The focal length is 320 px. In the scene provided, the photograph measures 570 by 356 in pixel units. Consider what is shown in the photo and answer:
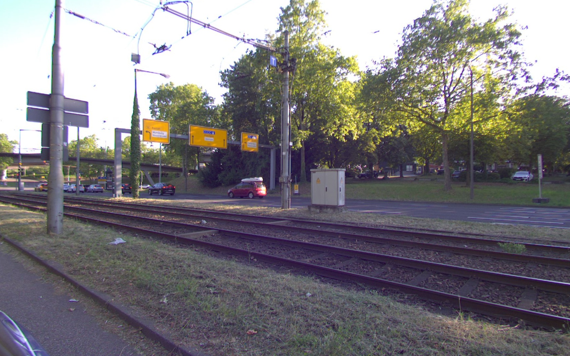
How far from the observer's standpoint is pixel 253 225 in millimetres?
11081

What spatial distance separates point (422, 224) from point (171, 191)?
3585 centimetres

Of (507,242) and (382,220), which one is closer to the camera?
(507,242)

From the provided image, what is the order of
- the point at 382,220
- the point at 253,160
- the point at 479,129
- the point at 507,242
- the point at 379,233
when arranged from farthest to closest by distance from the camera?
the point at 253,160, the point at 479,129, the point at 382,220, the point at 379,233, the point at 507,242

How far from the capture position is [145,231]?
9281mm

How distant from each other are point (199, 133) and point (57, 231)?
984 inches

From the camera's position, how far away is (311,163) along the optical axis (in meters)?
43.6

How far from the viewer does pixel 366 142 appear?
148 ft

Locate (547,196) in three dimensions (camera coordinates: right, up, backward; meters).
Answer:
(19.15, -1.33, -23.95)

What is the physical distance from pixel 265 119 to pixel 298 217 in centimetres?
3021

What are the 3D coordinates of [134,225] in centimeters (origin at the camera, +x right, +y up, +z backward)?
(-555, -169, -1184)

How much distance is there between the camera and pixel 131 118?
2476 cm

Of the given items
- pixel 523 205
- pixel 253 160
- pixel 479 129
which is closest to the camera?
pixel 523 205

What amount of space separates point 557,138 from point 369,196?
43.5 m

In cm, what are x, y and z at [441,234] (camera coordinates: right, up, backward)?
(439, -155, -917)

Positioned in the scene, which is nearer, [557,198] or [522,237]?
[522,237]

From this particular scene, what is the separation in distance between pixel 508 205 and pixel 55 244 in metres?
25.4

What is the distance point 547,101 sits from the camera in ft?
78.6

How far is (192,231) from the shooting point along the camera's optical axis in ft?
32.9

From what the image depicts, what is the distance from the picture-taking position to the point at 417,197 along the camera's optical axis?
93.8ft

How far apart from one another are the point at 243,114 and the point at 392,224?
38.4 meters

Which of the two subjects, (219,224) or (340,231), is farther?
(219,224)

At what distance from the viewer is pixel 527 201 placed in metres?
23.4
